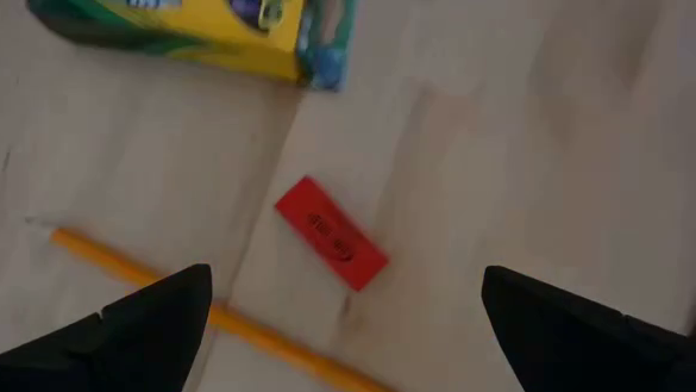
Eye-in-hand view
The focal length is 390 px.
Which half of the picture (left or right) would you mask so that the orange pencil seen at [232, 324] disappears?
=> left
Moving sideways, through which edge could the orange pencil seen at [232, 324] leave the frame after the shorter trip: left or right?
=> left
Discarding the one that sits lower in the picture, which of the orange pencil seen at [232, 324] or the small red pen seen at [331, 249] is kept?
=> the small red pen
